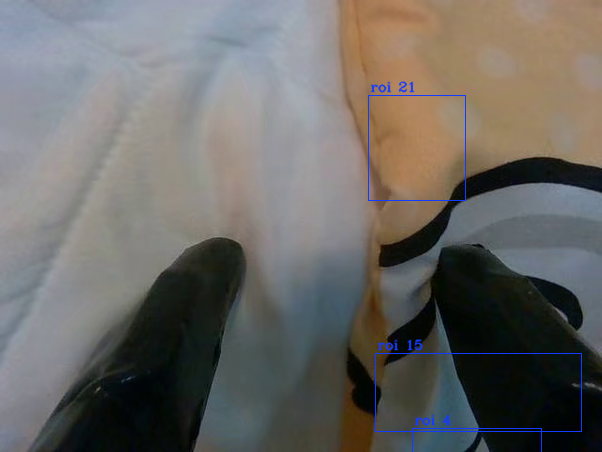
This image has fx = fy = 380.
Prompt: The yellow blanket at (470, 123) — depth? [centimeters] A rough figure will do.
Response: 9 cm.

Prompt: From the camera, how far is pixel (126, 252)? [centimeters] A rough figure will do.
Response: 9 cm.

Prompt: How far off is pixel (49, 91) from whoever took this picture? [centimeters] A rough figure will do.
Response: 10 cm.

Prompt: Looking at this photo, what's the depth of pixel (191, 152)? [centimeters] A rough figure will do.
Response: 11 cm.

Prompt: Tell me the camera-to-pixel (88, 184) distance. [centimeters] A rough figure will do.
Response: 9 cm.

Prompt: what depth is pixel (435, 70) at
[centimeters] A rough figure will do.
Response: 10 cm.

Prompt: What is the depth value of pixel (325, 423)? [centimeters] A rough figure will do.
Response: 11 cm.

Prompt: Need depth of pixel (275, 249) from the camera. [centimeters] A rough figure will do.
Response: 10 cm.

